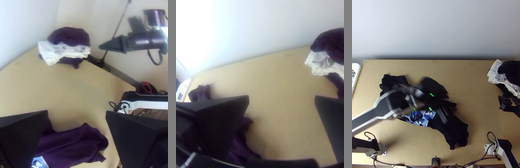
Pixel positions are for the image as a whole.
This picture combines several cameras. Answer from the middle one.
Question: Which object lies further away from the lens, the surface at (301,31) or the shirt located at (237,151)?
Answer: The surface at (301,31)

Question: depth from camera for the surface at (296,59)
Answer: Around 51.3 cm

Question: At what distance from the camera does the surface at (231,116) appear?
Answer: Around 7.8 cm

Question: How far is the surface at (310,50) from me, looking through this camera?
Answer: Around 51.4 cm

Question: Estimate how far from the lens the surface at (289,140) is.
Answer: Around 31.8 cm

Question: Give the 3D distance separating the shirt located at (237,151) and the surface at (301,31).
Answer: Around 69.1 cm

